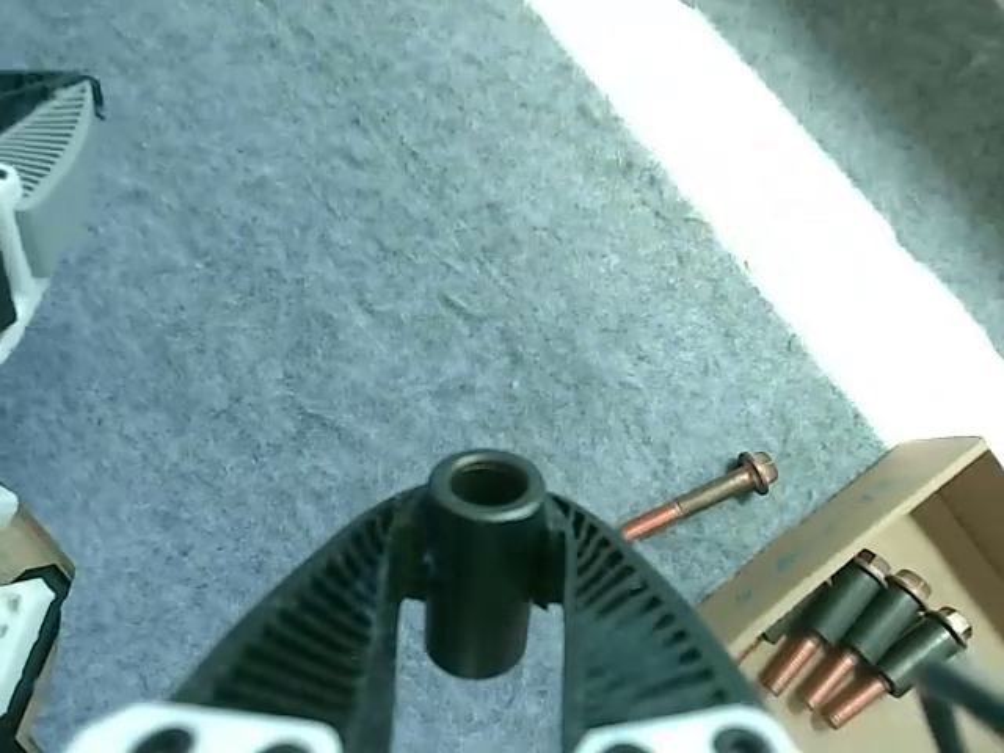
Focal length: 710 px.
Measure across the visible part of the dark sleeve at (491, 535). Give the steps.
True size ≈ 4.0 cm
Edges: (491, 451), (491, 676)
Size in pixels = 676 - 451 = 225 px
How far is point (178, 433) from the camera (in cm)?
29.3
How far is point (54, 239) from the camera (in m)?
0.181
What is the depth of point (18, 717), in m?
0.263
